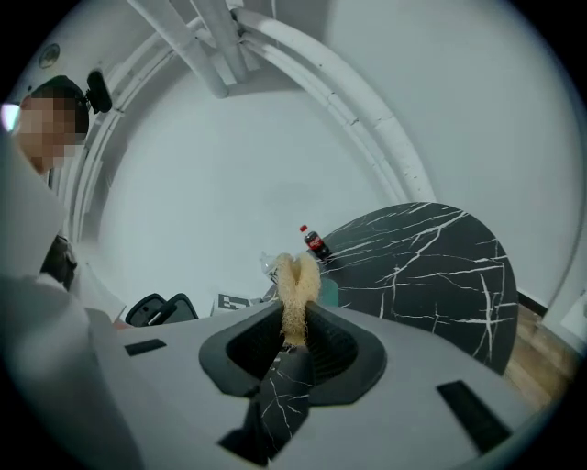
the spot at (215,263) camera distance: 974 millimetres.
range to the scrubber: 110 millimetres.
